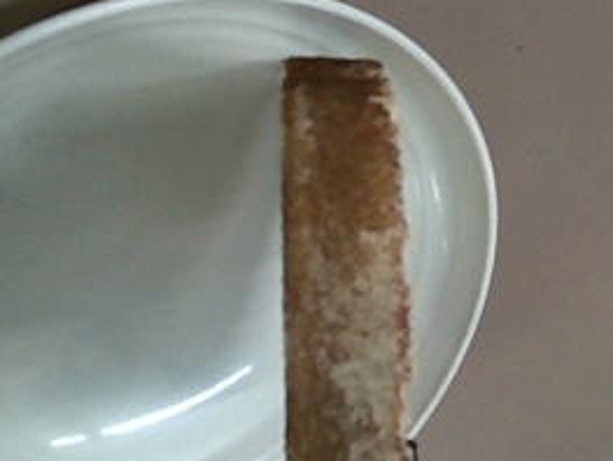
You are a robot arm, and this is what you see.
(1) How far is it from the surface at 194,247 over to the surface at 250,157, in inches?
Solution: 1.2 in
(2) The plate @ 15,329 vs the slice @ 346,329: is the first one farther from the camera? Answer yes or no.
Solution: yes
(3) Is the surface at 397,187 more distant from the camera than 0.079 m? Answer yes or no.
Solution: yes
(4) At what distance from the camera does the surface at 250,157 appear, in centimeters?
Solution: 25.1 cm
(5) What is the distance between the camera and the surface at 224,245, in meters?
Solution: 0.261 m
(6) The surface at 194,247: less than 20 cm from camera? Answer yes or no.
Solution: no
